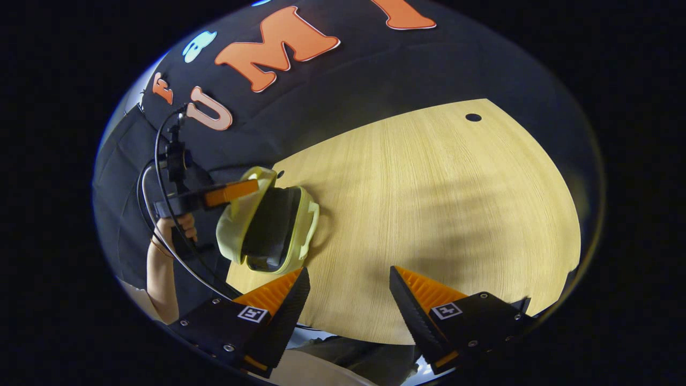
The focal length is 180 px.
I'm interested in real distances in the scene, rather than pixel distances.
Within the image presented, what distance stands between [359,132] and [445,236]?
0.54 m

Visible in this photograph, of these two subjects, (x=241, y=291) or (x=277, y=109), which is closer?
(x=241, y=291)

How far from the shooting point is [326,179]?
1.907 ft

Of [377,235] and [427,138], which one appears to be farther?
[427,138]

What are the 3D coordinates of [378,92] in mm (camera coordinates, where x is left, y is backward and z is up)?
(-114, -472, 401)

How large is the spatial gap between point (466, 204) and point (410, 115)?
1.464 ft

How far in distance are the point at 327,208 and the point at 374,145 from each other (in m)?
0.29

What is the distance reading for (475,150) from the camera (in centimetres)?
33.7

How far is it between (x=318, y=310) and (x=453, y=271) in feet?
1.00

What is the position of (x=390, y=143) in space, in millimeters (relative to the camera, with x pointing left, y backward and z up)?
(-149, -520, 199)

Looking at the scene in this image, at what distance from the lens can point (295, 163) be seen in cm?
78.1

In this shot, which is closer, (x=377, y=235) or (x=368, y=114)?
(x=377, y=235)

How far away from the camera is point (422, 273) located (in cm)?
26.9

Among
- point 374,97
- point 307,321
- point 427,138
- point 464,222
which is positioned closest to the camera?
point 464,222

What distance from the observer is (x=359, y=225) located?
40.7cm

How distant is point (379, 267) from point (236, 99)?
0.79m

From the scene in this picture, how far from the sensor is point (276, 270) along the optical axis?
333mm

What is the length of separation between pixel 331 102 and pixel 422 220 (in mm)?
523

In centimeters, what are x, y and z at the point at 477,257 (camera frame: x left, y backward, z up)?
(-23.9, -22.4, -12.1)

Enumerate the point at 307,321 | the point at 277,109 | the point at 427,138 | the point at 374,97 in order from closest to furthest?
the point at 307,321, the point at 427,138, the point at 374,97, the point at 277,109

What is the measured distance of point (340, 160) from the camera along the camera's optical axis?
23.68 inches

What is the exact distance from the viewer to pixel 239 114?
0.56 meters

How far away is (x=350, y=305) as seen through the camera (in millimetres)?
294
